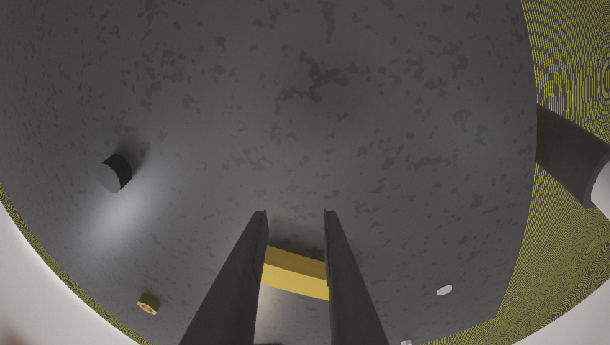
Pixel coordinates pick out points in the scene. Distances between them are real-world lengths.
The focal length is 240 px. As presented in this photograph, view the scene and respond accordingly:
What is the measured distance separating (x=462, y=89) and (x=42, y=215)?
2.170ft

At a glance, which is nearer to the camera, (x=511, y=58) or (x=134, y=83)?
(x=511, y=58)

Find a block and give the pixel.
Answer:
(295, 273)

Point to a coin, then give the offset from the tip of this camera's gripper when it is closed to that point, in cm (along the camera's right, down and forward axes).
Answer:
(444,290), offset (18.4, 12.9, 14.0)

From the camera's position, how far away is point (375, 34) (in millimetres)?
131

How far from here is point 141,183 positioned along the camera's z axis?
20.3cm

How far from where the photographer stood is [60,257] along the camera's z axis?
0.353m

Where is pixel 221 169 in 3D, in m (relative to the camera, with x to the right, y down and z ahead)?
(-0.067, -0.002, 0.188)

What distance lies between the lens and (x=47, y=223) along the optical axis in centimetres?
28.7

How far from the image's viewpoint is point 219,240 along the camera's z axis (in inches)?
9.10

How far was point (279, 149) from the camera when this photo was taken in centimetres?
17.6

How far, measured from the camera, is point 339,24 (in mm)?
130

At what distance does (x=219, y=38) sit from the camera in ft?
0.450

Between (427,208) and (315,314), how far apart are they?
0.701 feet

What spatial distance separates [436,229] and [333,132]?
139 millimetres

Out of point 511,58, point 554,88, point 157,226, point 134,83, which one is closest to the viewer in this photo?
point 511,58

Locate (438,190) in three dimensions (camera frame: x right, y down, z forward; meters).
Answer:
(0.112, 0.015, 0.184)

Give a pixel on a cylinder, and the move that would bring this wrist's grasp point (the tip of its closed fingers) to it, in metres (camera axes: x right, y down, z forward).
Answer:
(114, 172), offset (-0.167, -0.023, 0.059)

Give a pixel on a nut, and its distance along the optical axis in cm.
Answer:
(149,302), 31.9 cm

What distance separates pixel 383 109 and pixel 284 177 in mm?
89

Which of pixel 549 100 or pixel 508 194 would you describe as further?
pixel 549 100
